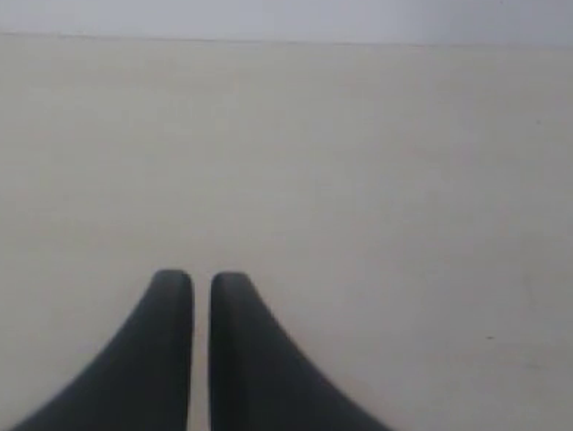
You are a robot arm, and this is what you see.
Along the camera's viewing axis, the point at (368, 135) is 53.0 cm out.
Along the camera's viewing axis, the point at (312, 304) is 38.6 cm out.
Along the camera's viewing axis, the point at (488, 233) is 44.4 cm out.
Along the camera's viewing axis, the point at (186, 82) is 58.4 cm out.
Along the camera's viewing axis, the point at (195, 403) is 11.7 cm out.
